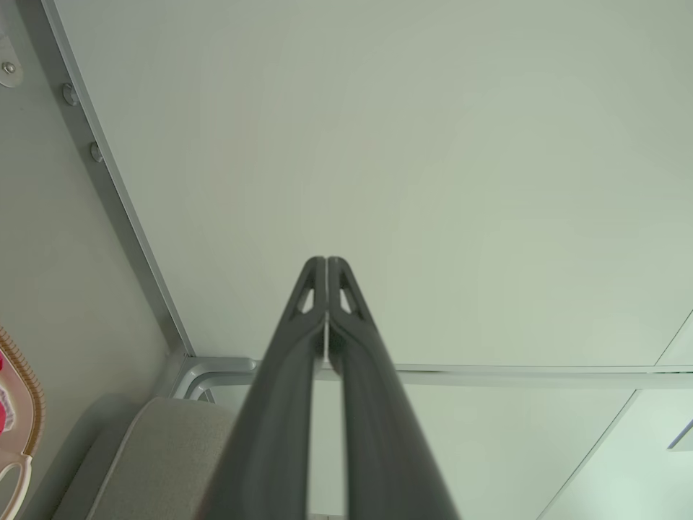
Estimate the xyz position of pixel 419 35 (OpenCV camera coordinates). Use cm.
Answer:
(10.0, -30.5, 46.9)

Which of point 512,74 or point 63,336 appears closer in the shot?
point 512,74

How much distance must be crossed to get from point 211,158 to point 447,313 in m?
0.563

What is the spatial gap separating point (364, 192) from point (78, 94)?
1.656 feet

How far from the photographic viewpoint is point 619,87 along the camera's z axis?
1.609ft

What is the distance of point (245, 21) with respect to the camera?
0.460m

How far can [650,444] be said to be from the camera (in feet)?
3.224

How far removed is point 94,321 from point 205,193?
33.5 cm

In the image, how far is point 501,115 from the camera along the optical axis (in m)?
0.523

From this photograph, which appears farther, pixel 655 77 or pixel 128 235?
pixel 128 235

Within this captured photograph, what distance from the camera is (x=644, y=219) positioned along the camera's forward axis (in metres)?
0.605

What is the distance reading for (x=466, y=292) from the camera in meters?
0.730

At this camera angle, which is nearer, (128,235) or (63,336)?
(63,336)

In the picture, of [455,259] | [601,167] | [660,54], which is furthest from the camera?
[455,259]

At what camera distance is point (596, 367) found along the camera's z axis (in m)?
0.843

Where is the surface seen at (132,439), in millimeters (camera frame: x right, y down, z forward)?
(-382, 323, 596)

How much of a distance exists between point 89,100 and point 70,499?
665 millimetres

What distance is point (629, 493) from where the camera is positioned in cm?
115.2

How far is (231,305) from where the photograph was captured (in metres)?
0.780

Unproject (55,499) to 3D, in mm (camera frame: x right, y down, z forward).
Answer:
(-481, 401, 528)

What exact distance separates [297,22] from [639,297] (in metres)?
0.786

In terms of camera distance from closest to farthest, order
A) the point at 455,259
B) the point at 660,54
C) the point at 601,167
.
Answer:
1. the point at 660,54
2. the point at 601,167
3. the point at 455,259

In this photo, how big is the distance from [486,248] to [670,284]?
14.15 inches
